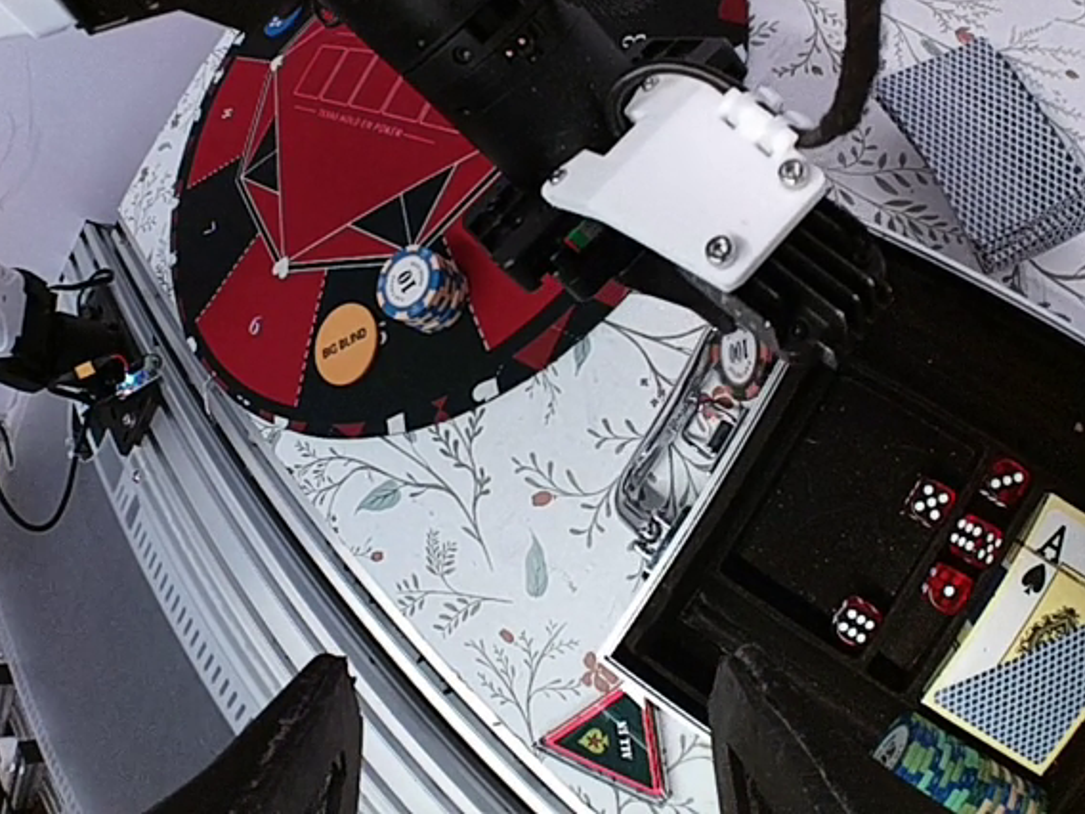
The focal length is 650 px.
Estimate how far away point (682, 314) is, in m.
0.288
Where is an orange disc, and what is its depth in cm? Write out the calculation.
Pixel: (346, 341)
Edges: (346, 304), (346, 385)
Size in the image = 385 - 304 = 81 px
True size: about 4.8 cm
Distance = focal length * true size / size in the image = 650 * 4.8 / 81 = 38.5 cm
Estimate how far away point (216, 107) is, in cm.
51.7
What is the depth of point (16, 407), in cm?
62.4
